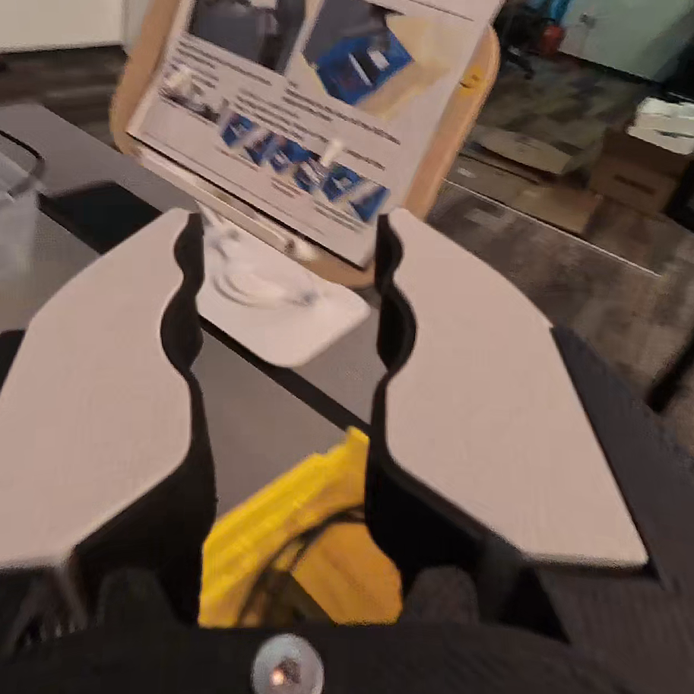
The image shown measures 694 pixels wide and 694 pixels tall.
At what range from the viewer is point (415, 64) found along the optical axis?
0.441 meters

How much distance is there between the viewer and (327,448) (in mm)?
529

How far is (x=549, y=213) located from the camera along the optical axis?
2.953 m

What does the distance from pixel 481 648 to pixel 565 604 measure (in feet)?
0.040

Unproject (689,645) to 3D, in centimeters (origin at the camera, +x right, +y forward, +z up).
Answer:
(3.1, 6.4, -2.6)

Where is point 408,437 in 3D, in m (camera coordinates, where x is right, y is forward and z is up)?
(0.007, 0.080, -0.010)

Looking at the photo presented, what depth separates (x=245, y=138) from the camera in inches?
20.02

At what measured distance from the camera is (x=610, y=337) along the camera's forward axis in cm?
219.6

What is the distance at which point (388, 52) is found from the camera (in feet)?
1.470

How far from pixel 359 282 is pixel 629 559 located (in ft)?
1.379

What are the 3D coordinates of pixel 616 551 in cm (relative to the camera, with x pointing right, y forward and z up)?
(2.7, 7.0, -2.0)

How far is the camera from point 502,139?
352.6 centimetres

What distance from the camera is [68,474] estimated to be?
0.237 feet

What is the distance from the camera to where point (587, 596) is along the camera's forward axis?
67 millimetres
